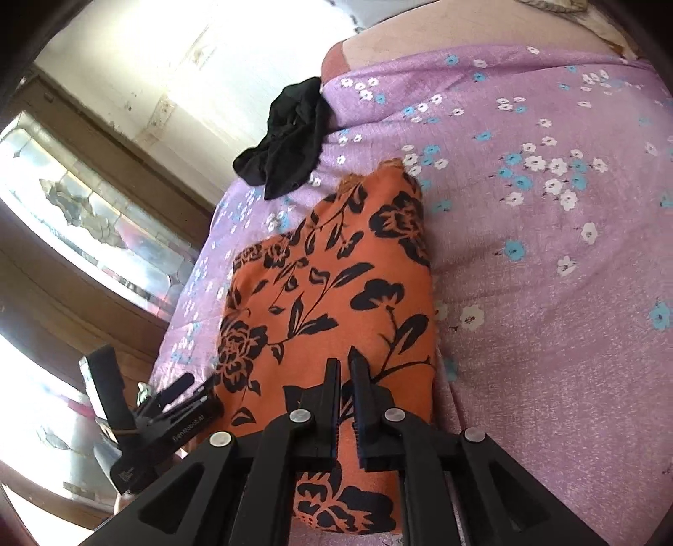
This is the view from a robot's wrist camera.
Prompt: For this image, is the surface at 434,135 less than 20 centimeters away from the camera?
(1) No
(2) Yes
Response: (1) No

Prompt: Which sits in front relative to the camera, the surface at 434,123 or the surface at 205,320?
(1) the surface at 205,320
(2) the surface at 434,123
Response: (2) the surface at 434,123

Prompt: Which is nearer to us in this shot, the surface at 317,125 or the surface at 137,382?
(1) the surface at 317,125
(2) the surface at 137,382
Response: (1) the surface at 317,125

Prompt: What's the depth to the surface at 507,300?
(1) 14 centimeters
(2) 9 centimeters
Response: (1) 14 centimeters

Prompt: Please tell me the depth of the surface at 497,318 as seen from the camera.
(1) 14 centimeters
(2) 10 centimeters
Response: (1) 14 centimeters

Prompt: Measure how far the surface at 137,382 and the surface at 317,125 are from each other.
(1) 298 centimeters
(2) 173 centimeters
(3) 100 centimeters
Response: (3) 100 centimeters

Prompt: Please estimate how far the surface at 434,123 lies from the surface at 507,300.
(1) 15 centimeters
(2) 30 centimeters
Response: (2) 30 centimeters

